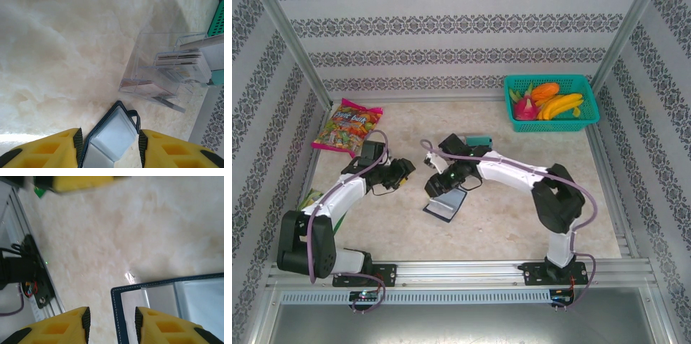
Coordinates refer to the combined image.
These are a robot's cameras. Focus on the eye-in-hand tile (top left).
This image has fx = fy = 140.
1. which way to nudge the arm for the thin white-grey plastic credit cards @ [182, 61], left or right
Right, I think.
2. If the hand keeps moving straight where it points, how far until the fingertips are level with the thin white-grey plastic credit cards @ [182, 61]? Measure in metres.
That'd be 0.100 m.
